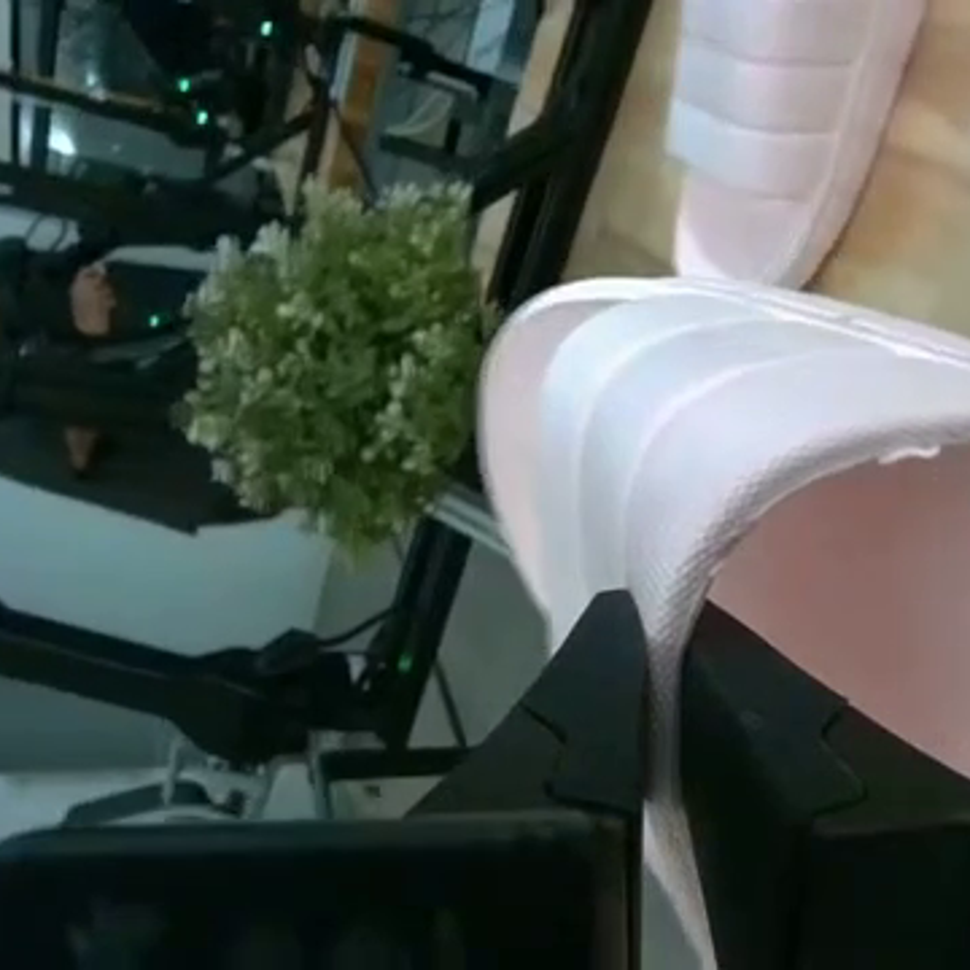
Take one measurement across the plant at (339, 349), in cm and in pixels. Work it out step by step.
Physical size ≈ 17.0 cm
Opposite edges: (330, 533), (348, 194)
Size in the image = √((348 − 330)² + (533 − 194)²) = 339 px
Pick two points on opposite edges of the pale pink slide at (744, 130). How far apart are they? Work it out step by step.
Physical size ≈ 8.6 cm
Opposite edges: (669, 122), (878, 146)
Size in the image = √((878 − 669)² + (146 − 122)²) = 210 px
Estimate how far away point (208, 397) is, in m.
0.405
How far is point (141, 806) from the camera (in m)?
3.294
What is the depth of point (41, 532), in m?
3.486
